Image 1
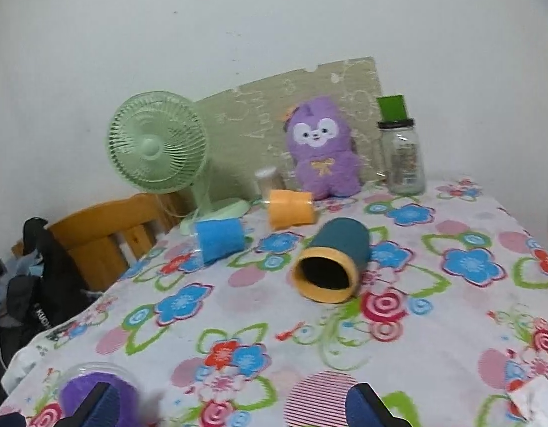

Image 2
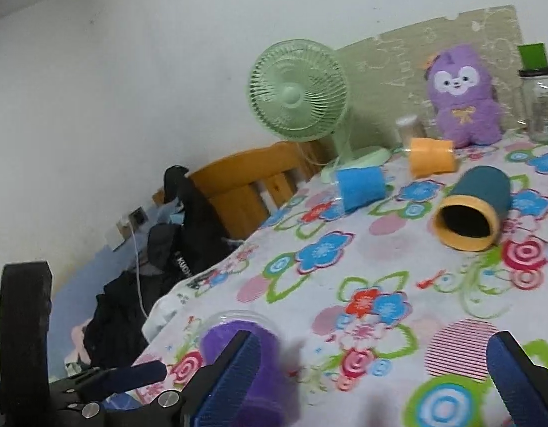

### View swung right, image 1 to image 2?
no

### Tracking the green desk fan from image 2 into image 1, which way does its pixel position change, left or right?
left

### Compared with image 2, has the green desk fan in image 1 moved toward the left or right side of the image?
left

